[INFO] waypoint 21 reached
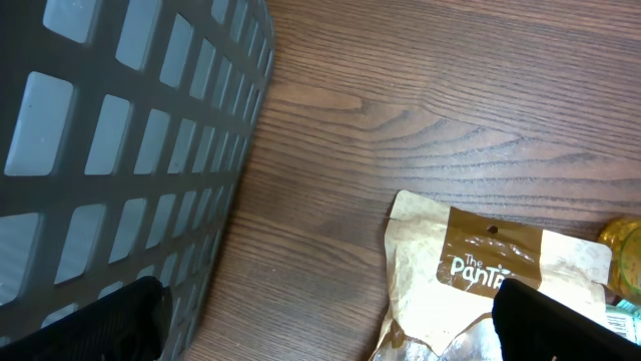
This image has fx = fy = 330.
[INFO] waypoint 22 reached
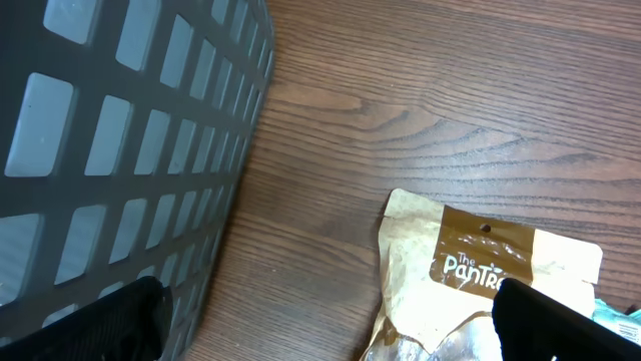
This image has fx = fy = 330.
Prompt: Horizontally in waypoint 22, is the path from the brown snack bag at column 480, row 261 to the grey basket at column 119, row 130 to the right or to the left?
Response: left

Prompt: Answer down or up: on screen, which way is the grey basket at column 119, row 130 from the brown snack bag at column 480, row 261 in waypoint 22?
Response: up

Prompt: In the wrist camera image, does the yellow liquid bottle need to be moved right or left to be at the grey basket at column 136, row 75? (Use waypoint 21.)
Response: left

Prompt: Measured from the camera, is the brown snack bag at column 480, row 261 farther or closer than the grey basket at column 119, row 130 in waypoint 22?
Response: farther

